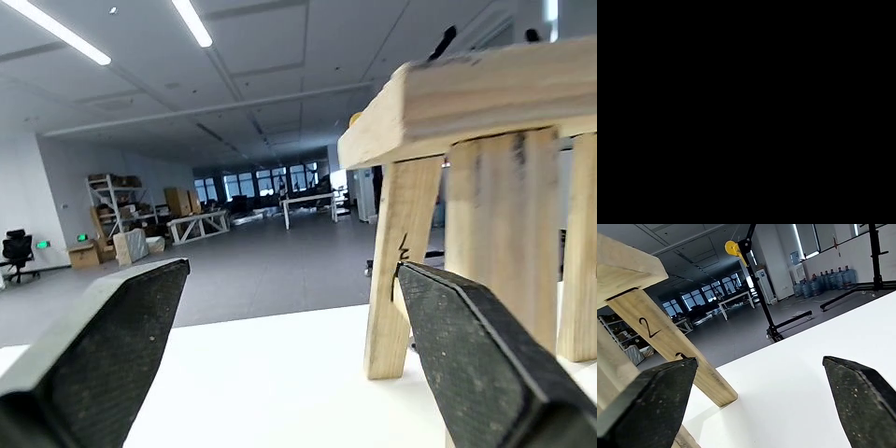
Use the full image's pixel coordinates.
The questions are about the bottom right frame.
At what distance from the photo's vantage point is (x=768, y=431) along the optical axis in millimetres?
196

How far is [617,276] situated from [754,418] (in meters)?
0.216

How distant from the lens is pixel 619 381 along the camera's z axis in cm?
10.8

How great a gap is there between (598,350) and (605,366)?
11 millimetres

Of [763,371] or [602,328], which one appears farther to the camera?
[763,371]

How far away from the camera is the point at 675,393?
75mm

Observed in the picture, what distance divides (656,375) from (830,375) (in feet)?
0.267

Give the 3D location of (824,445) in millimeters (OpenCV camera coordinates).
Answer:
(76, 107, 152)

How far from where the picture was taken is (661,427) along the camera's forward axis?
0.209 ft

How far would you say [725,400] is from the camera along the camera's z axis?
0.284 metres

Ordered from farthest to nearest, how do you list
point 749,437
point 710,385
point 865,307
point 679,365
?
point 865,307
point 710,385
point 749,437
point 679,365

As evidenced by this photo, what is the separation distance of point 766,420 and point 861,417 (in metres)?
0.179

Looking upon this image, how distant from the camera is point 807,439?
0.539ft

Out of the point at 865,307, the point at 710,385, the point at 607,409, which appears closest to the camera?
the point at 607,409

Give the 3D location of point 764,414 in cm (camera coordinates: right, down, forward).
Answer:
(2.5, 11.1, 22.6)

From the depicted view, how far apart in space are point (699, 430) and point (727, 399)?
6.1 cm

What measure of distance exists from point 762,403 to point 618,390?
19.1 centimetres

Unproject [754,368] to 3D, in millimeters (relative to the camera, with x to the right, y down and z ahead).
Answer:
(19, 71, 367)

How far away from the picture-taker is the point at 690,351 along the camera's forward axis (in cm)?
23.8

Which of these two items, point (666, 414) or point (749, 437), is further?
point (749, 437)

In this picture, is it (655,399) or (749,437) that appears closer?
(655,399)

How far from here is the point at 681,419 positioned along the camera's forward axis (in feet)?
0.254

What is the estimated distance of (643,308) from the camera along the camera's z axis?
0.687 feet
